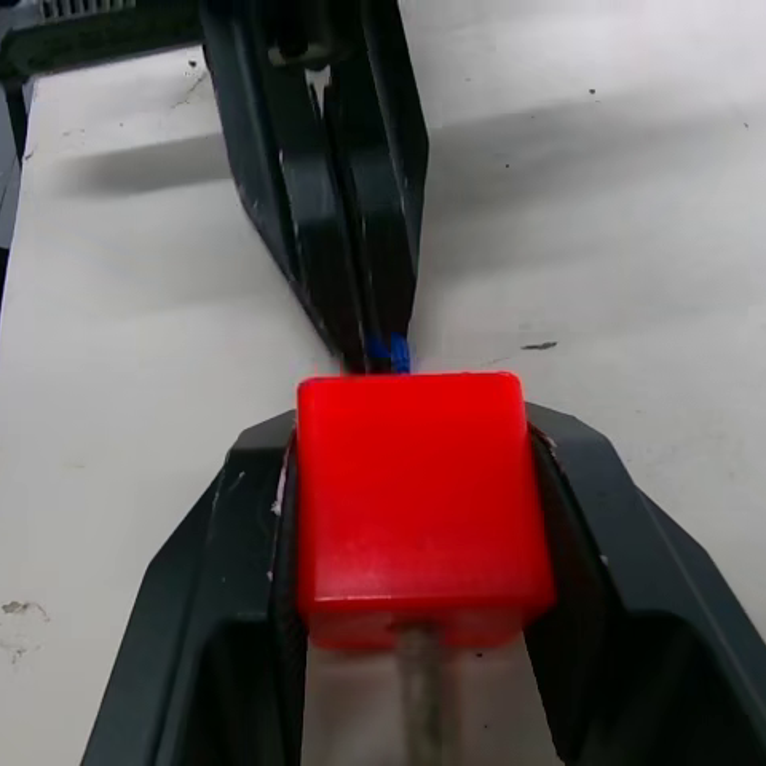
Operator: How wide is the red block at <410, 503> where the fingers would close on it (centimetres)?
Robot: Roughly 3 centimetres.
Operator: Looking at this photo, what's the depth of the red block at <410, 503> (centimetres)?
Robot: Roughly 7 centimetres.
